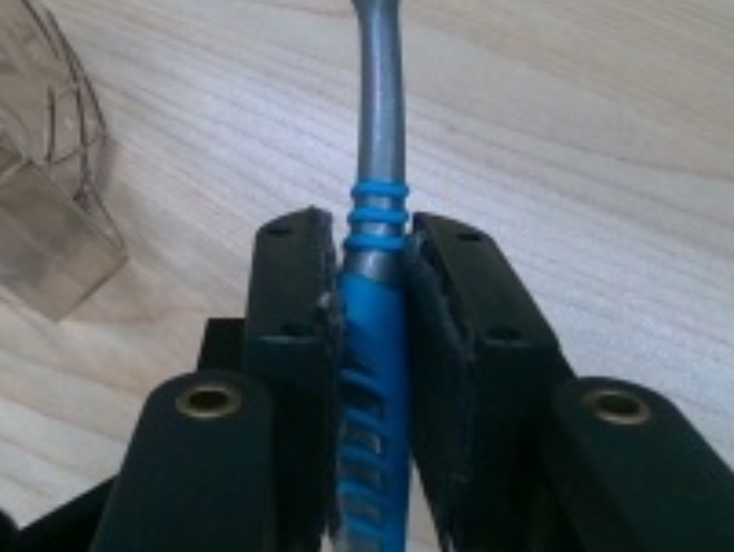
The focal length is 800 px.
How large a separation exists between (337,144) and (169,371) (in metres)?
0.072

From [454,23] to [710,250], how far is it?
8.8 centimetres

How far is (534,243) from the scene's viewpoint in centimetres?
19.6

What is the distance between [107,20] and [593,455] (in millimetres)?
205

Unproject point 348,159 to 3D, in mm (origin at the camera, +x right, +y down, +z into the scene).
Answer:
(-5, -30, 206)

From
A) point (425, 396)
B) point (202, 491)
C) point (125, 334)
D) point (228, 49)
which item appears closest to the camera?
point (202, 491)

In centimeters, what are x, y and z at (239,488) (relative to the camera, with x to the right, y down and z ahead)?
(-1.0, 1.6, 6.1)

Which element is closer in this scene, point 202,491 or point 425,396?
point 202,491

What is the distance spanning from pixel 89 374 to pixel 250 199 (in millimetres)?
59

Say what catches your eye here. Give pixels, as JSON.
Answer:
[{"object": "toothbrush", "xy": [370, 144]}]

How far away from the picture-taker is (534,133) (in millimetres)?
206

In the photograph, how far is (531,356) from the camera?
76 mm

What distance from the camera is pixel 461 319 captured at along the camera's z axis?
81 millimetres

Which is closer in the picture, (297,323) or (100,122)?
(297,323)

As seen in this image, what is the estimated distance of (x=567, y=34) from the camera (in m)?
0.216

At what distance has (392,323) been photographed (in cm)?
9.6

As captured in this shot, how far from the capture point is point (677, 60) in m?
0.212

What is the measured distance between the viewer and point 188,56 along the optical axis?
0.219m
